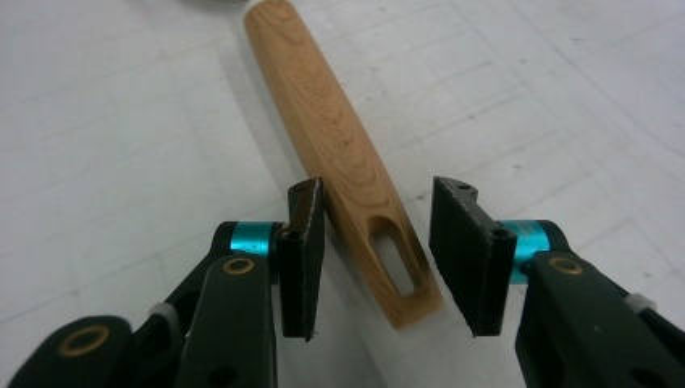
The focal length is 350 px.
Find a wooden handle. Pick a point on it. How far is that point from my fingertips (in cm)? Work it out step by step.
Where the fingertips would meet: at (369, 214), depth ≈ 11.2 cm
Wooden handle: at (336, 151), depth ≈ 9.5 cm
Forward = object depth - fingertip depth = 9.5 - 11.2 = -1.7 cm
Right of the fingertips ≈ -1.0 cm
Down from the fingertips ≈ -1.8 cm
Distance = √(forward² + right² + down²) = √((-1.7)² + (-1.0)² + (-1.8)²) = 2.7 cm
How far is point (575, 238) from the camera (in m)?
0.115
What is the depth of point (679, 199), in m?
0.122
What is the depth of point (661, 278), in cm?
11.0
